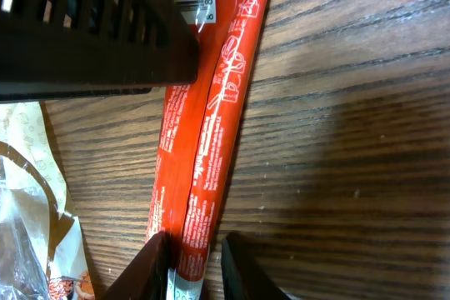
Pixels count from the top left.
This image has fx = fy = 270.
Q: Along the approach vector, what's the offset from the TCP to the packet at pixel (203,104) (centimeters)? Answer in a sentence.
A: Only counting the approach direction, the packet at pixel (203,104) is forward of the fingertip plane by 1.1cm.
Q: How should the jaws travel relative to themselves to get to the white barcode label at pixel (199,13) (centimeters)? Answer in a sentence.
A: Reaching the white barcode label at pixel (199,13) means the fingers travel 0.0cm to the right, 7.5cm up and 2.6cm forward.
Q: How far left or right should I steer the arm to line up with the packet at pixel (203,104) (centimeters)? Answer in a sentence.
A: The side-to-side move that centers the gripper on the packet at pixel (203,104) is 0.2cm to the right.
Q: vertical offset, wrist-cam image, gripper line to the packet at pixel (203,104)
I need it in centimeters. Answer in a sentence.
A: The up/down offset of the packet at pixel (203,104) from the tool axis, in the gripper frame, is 4.8cm up.
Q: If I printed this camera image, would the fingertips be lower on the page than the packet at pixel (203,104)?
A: Yes.
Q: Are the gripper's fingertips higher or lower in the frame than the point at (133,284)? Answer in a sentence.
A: In the frame, the gripper's fingertips appear higher than the point at (133,284).
